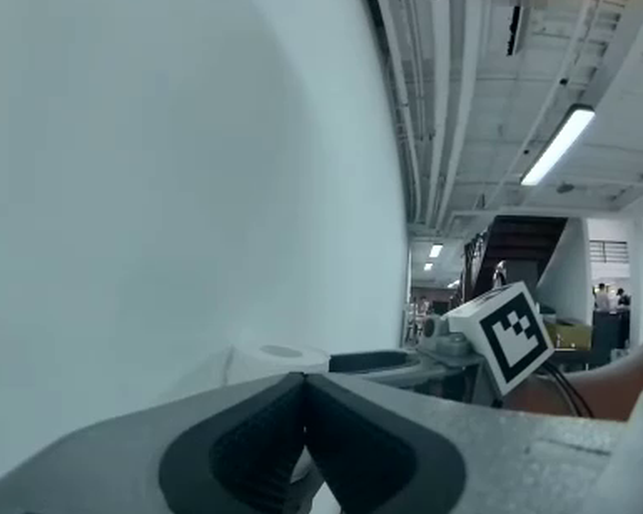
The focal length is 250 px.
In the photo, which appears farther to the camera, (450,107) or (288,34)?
(450,107)

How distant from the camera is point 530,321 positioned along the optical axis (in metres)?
0.173

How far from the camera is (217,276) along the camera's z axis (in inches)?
8.23

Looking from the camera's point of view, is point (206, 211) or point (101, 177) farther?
point (206, 211)

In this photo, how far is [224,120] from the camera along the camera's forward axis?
0.203m

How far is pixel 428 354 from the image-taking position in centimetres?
21.9

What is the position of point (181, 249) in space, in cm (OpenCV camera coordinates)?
(-10.4, -0.5, 17.1)

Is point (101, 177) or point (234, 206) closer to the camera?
point (101, 177)

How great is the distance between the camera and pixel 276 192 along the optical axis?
295 millimetres

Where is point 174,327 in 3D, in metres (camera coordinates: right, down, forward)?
(-0.108, 0.053, 0.166)

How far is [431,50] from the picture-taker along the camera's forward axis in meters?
1.113

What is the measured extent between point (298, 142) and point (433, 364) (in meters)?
0.323

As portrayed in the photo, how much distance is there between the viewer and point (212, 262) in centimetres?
20.3

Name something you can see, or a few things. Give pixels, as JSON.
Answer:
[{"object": "roll", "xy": [274, 361]}]

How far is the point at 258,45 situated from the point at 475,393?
1.326 ft

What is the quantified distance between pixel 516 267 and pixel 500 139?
1.934 meters

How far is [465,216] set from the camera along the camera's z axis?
11.779 ft

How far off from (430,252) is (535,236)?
2099 millimetres
